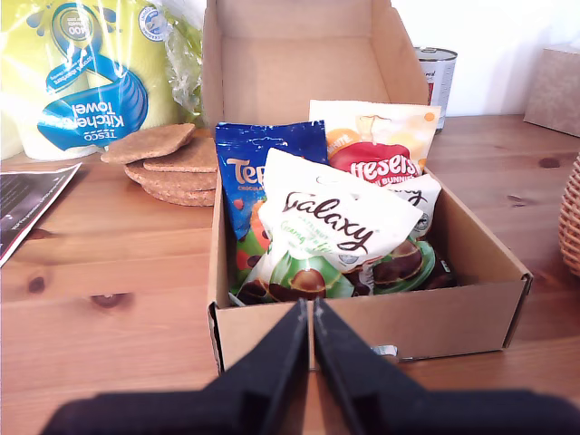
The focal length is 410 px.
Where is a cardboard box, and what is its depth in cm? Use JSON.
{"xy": [362, 321], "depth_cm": 24.8}
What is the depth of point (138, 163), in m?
0.483
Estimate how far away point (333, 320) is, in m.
0.112
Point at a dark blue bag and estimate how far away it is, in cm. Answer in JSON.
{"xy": [249, 167], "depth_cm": 36.7}
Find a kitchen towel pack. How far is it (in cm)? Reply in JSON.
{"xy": [86, 76], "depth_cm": 51.1}
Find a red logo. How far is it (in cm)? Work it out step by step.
Position in the image: (376, 149)
Edges: (329, 159), (419, 168)
Span in the image = sqrt((419 - 329)^2 + (168 - 159)^2) = 90 px
Actual span: about 8.5 cm
Depth = focal length * actual span / span in the image = 410 * 8.5 / 90 = 38.7 cm
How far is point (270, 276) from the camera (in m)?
0.280
